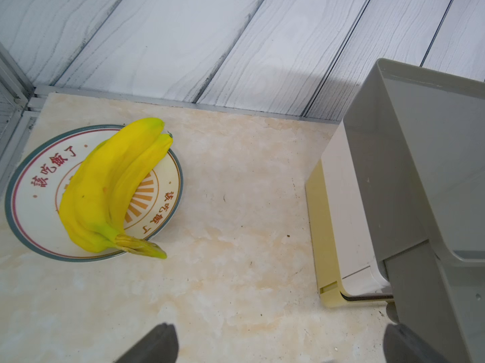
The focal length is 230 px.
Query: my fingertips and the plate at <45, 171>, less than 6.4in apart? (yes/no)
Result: No.
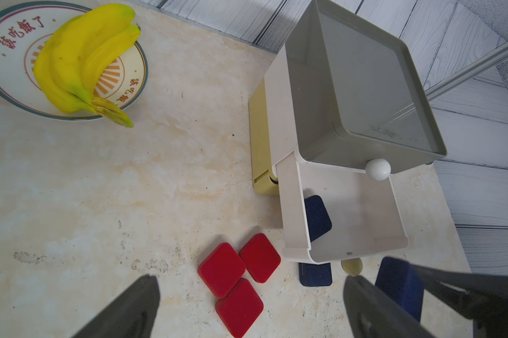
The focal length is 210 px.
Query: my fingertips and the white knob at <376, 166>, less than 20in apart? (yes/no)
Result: Yes.
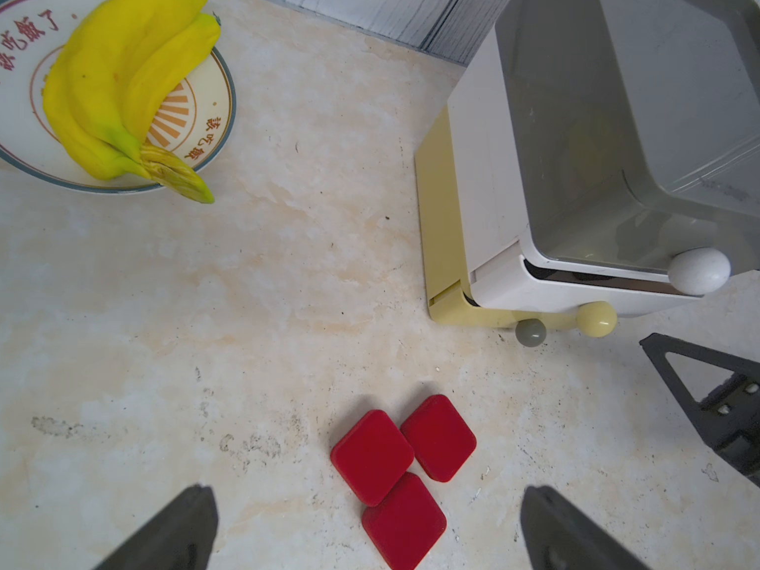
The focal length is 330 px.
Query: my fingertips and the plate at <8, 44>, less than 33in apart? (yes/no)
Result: Yes.
